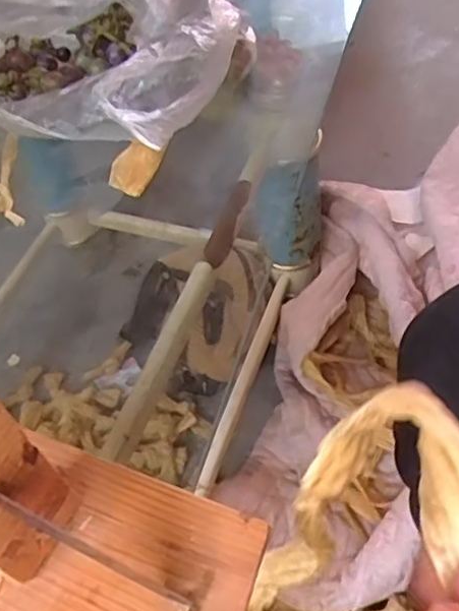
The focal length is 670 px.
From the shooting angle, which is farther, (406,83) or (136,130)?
(406,83)

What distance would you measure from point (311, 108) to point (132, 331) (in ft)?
1.403

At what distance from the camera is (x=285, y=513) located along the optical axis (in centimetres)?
74.1

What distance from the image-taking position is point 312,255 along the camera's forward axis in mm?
837

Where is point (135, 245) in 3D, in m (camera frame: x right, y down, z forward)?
(-0.139, -0.090, 0.998)

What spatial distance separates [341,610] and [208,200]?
51.2cm

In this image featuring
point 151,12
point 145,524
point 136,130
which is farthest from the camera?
point 151,12

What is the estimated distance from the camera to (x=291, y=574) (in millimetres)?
457

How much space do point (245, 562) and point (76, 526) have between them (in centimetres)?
7.9

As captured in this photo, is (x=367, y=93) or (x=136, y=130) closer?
(x=136, y=130)

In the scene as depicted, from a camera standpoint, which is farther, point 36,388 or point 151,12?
point 36,388

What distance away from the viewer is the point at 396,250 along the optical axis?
30.59 inches

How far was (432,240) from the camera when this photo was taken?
84.2 centimetres

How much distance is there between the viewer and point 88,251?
998mm

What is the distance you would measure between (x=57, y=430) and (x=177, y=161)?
0.367 meters

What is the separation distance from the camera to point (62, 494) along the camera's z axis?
29.6 centimetres

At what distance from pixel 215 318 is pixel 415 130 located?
623 mm

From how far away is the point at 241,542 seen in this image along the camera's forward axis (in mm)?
300

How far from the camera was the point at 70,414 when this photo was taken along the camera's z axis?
83.5 centimetres

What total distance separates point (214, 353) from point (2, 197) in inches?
16.07

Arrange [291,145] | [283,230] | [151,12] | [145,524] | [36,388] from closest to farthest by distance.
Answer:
1. [145,524]
2. [151,12]
3. [291,145]
4. [283,230]
5. [36,388]

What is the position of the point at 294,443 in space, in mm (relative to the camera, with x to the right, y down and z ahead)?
(77, 163, 796)

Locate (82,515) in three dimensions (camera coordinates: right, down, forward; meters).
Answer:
(-0.067, 0.096, 0.314)
